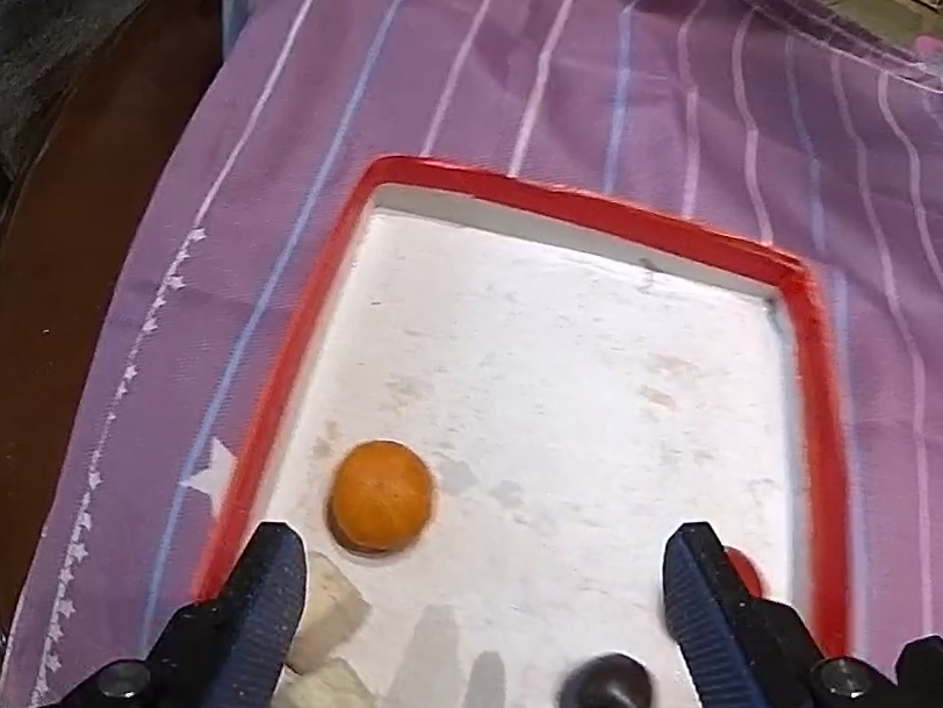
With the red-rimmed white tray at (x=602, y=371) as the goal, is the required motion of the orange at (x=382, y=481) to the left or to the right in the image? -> right
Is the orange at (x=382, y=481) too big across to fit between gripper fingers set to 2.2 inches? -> No
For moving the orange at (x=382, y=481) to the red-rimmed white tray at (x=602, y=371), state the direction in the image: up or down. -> up
